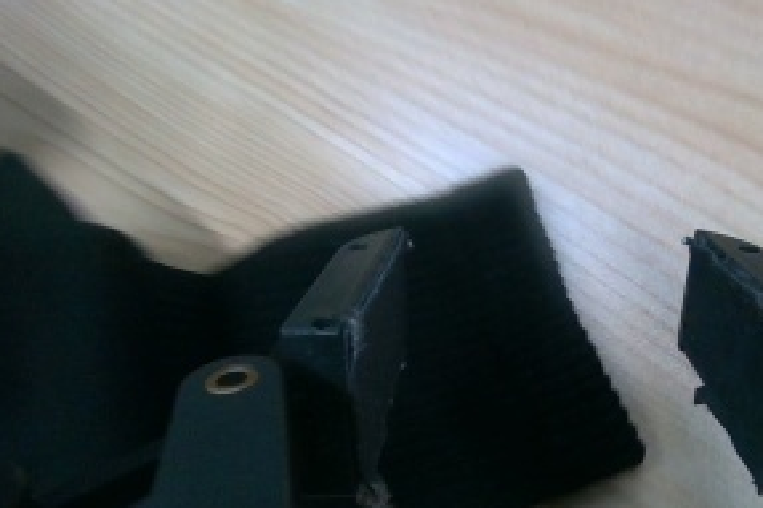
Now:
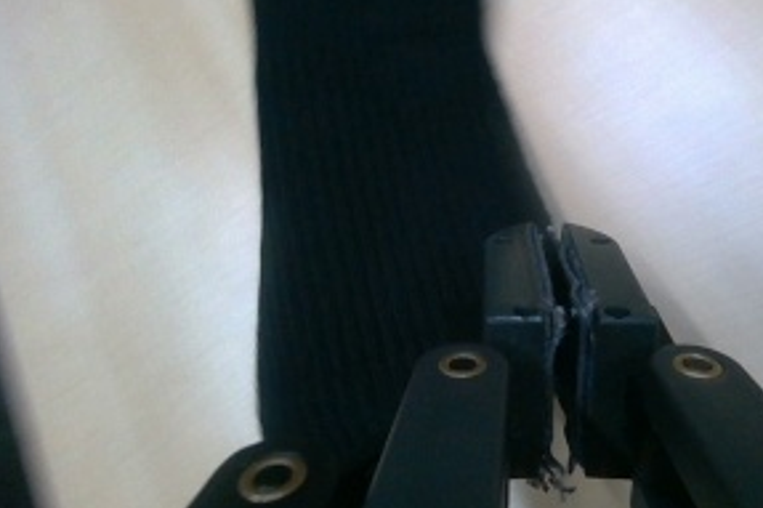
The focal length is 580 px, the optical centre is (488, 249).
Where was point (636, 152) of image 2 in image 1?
hidden
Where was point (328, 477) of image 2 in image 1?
on the gripper
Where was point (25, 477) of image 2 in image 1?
out of view
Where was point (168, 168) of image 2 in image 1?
out of view
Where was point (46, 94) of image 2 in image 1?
out of view
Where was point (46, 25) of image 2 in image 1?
out of view
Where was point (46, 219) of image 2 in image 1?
out of view
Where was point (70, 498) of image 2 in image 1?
out of view
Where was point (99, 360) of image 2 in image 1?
out of view
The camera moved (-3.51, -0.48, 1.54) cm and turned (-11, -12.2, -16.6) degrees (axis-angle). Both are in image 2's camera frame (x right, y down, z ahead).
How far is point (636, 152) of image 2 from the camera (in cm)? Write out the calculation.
In image 1: hidden, so can't triangulate
Depth by eye ≈ 13.0 cm
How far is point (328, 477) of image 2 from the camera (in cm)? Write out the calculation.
In image 1: it moves with the camera, so can't triangulate
Depth by eye ≈ 5.8 cm
